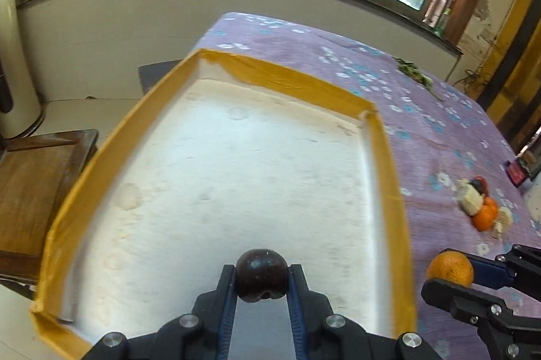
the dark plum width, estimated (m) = 0.024
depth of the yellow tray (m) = 0.216
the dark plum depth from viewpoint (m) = 0.109
